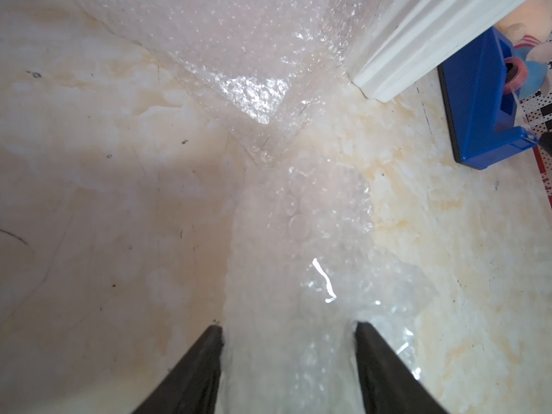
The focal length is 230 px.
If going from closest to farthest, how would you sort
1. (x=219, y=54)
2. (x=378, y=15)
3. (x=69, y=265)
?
(x=69, y=265) < (x=219, y=54) < (x=378, y=15)

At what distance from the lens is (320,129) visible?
203 millimetres

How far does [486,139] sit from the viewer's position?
26.6 cm

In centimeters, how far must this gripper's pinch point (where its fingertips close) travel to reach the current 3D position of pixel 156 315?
7.5

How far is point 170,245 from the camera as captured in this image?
0.137 meters

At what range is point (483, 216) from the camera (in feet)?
0.967

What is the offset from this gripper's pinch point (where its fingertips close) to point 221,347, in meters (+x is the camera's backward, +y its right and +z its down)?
(-0.001, -0.027, 0.004)

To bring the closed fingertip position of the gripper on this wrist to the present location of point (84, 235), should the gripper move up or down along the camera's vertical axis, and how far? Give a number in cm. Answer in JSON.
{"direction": "up", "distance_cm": 3.6}

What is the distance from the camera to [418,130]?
271mm

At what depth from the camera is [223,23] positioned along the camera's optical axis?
0.152m

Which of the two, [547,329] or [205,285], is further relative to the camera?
[547,329]

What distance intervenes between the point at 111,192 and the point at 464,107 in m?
0.386

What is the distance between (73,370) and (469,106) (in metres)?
0.425

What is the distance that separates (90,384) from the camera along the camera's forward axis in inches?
4.41

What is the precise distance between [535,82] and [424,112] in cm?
21.4

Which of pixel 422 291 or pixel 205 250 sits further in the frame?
pixel 422 291

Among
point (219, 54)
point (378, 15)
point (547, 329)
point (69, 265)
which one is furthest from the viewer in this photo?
point (547, 329)

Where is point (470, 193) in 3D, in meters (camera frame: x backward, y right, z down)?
(-0.293, 0.256, -0.017)

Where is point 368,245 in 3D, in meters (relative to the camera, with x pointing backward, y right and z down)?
(-0.197, 0.080, 0.031)

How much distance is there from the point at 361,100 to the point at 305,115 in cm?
8.0

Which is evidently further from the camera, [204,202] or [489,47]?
[489,47]

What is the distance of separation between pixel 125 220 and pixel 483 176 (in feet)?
1.396

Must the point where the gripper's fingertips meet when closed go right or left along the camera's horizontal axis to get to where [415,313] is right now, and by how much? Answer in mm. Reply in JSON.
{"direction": "right", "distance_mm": 124}

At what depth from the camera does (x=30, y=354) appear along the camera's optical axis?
10.7 cm

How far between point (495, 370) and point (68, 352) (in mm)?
370

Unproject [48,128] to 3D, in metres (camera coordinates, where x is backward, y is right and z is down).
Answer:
(-0.125, -0.117, -0.038)

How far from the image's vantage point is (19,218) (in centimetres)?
11.4
